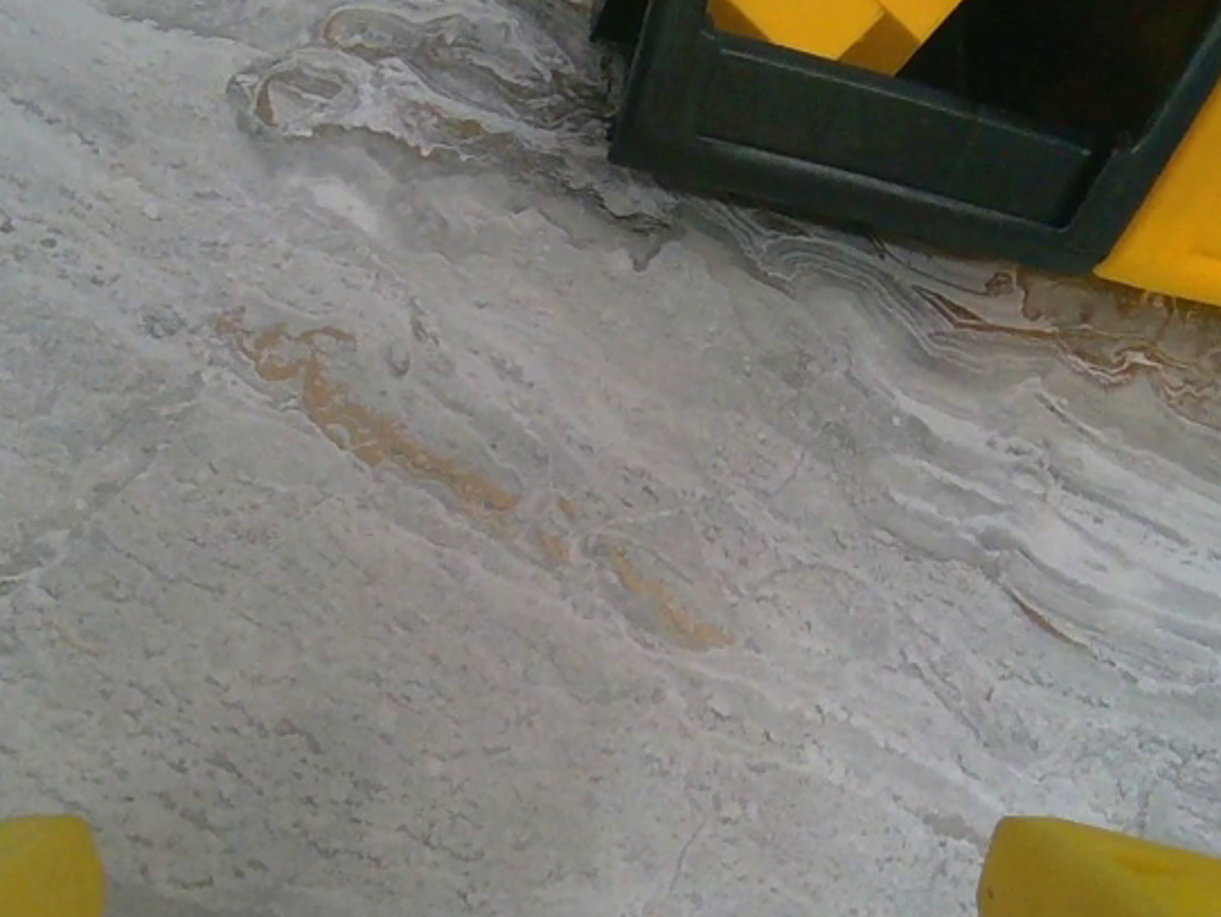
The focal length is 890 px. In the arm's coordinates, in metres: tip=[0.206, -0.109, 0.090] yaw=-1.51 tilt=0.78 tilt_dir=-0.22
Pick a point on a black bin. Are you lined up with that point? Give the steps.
Black bin: pixel (854, 152)
Going straight down, the gripper lands at: (429, 839)
Error right in the image ≈ 0.079 m
Error up in the image ≈ 0.137 m
Image right, in the arm's axes = (cos(yaw), sin(yaw)) = (cos(-1.51), sin(-1.51)) = (0.061, -0.998)
Image up, in the arm's axes = (-sin(yaw), cos(yaw)) = (0.998, 0.061)
Move = error right * image right + error up * image up = 0.079 * (0.061, -0.998) + 0.137 * (0.998, 0.061) = (0.142, -0.070) m
Target = tip + move = (0.206, -0.109) + (0.142, -0.070) = (0.348, -0.179) m
Length of the move = sqrt(0.142^2 + (-0.070)^2) = 0.158 m
Lined up (within 0.02 m)? 0.158 >= 0.02, so no
